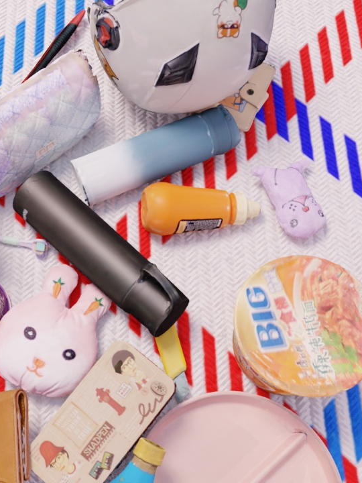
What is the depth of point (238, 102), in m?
0.839
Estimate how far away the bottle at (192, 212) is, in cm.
77.1
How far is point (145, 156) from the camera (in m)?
0.759
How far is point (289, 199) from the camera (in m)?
0.761
